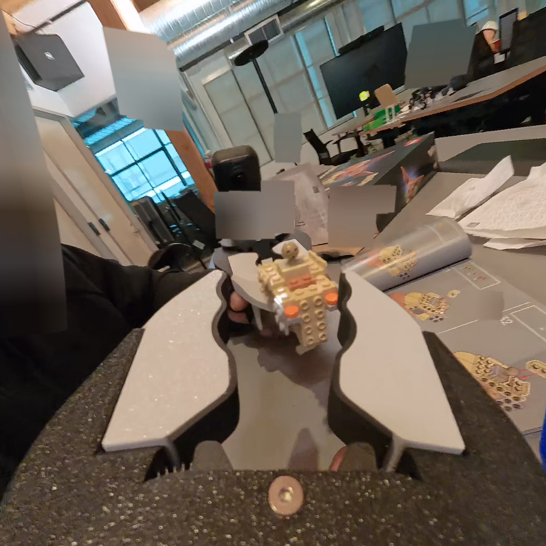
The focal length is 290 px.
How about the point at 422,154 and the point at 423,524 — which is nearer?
the point at 423,524

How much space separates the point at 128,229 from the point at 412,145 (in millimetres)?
4143

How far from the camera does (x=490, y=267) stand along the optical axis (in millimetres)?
276

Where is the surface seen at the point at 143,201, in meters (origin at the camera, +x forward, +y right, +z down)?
(1.894, -0.801, -0.427)

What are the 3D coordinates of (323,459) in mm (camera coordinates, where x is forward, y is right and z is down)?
(189, 35, 129)

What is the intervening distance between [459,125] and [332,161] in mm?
2148

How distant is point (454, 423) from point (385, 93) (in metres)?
3.91

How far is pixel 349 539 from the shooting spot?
41 mm

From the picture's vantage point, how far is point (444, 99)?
2678 mm

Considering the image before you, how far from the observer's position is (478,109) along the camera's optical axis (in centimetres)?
212.2

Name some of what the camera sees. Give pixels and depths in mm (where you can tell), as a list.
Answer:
- dark lego box (388,169): 499 mm
- open instruction booklet (464,323)
- model (298,297): 155 mm
- grey table (538,267): 250 mm

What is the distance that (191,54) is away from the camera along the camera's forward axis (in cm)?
492.5

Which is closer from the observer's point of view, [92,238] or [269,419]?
[269,419]

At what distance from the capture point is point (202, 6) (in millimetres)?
4076

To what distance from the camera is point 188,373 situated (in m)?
0.07

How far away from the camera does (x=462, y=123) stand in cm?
246.5

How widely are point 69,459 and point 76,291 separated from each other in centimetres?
35.1

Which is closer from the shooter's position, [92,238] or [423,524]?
[423,524]
